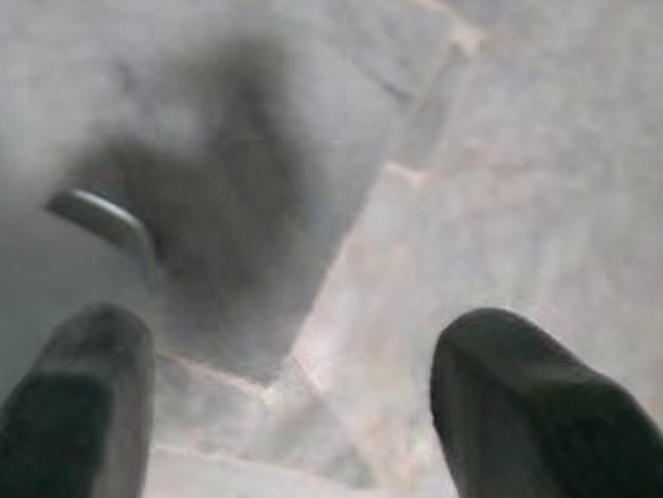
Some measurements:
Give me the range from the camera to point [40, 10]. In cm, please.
57.9 cm from the camera.
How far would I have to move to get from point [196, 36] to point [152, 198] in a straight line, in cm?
Around 12.3 cm, point to point.
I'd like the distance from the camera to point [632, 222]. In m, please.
Roughly 0.664 m from the viewpoint.
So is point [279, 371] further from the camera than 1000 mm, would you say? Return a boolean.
False
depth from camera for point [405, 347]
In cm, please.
Maybe 64.4 cm.
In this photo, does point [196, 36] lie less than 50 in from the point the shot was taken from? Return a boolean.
True
